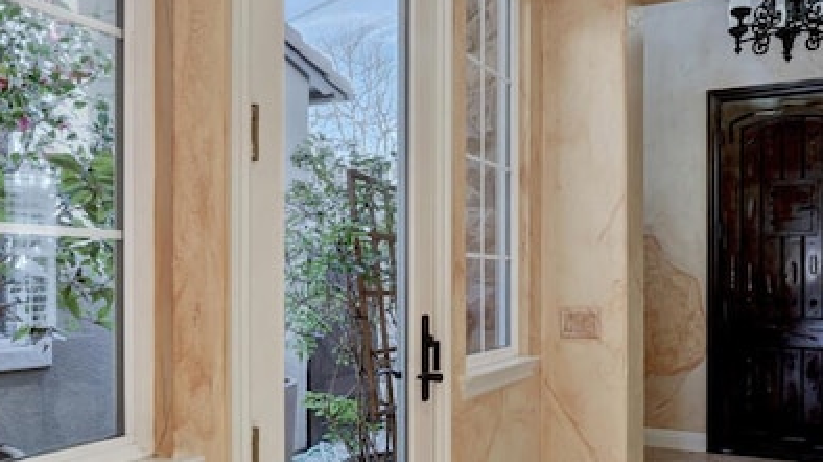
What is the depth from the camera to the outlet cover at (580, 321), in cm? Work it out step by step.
Edges: (559, 323), (600, 323)
Actual size across the view ≈ 17.3 cm
Size in pixels = 600 - 559 = 41 px
Focal length ≈ 690 px
Distance from the camera = focal length · actual size / size in pixels = 690 · 17.3 / 41 = 291.1 cm
